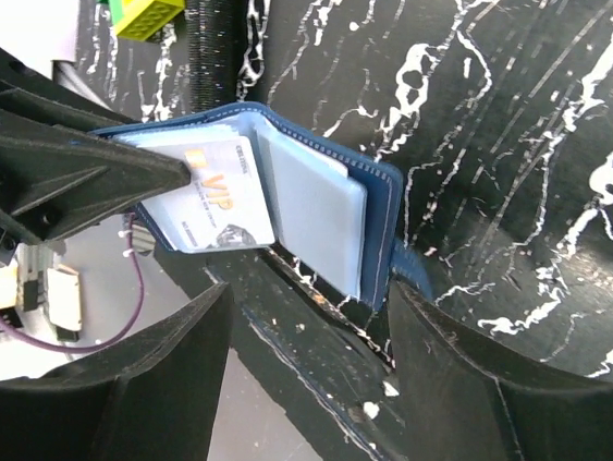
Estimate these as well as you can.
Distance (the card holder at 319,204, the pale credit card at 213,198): 6.4 centimeters
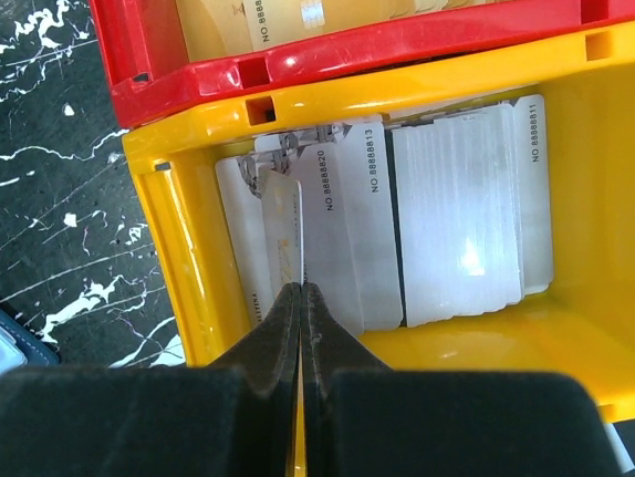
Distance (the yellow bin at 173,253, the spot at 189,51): 8.4 centimeters
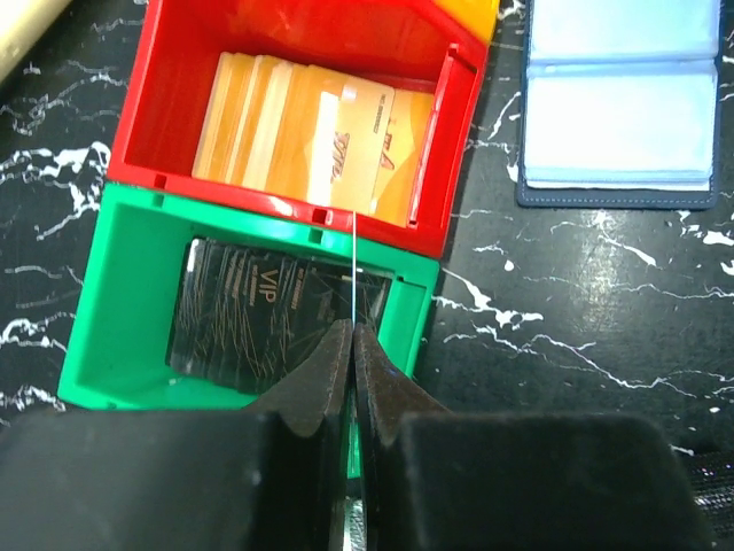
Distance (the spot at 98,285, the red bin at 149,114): 9.8 centimeters
